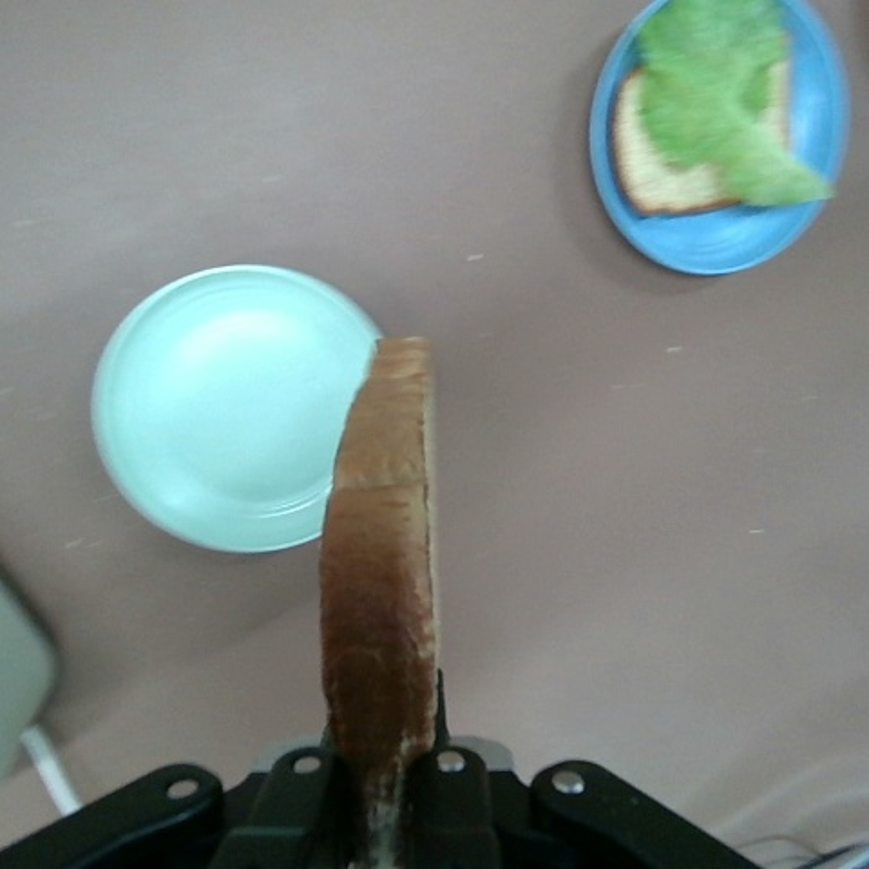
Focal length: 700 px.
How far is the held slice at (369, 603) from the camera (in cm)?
10.9
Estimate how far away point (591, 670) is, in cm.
62.1
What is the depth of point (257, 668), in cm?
55.1
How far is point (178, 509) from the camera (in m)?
0.490
